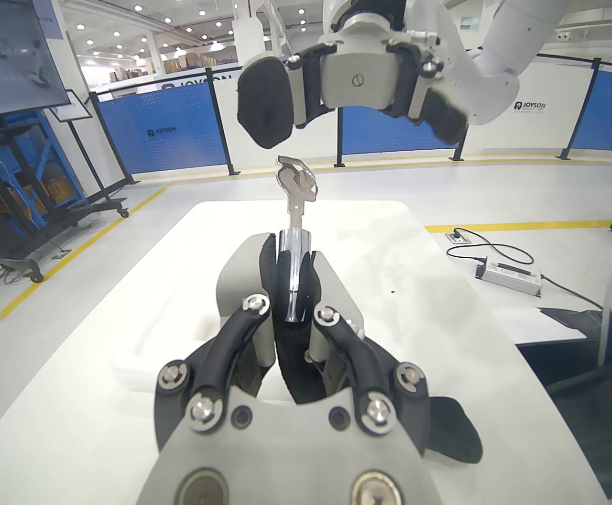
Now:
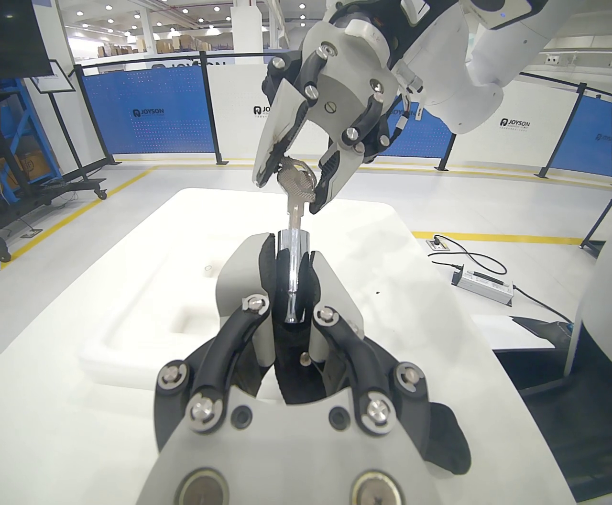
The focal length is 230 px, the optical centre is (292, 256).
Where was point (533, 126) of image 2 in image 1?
[549, 107]
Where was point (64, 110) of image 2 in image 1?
[84, 136]
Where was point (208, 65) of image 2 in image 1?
[215, 80]
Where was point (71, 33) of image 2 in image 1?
[83, 61]
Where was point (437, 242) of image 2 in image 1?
[457, 235]
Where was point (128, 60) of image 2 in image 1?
[139, 83]
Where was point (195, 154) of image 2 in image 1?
[209, 167]
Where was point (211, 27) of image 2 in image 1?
[215, 42]
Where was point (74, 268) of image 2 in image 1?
[102, 284]
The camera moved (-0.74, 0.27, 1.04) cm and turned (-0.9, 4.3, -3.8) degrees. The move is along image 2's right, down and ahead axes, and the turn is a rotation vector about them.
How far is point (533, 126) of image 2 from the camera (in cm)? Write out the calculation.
Match in image 1: (549, 107)
Lens distortion: too large to triangulate
Depth ≈ 257.9 cm
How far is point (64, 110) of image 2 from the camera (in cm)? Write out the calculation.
Match in image 1: (84, 136)
Lens distortion: too large to triangulate
Depth ≈ 227.5 cm
